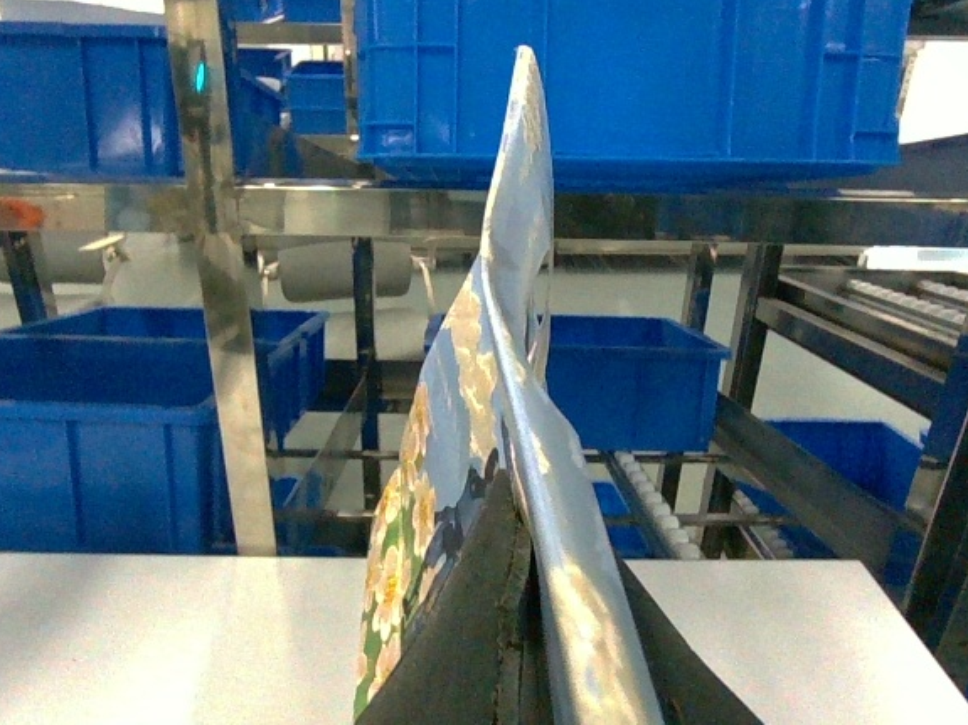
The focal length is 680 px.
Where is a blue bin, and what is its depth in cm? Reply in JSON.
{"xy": [712, 59], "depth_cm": 49.3}
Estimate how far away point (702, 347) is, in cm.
109.8
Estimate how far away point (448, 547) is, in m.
0.131
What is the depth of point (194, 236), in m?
0.524
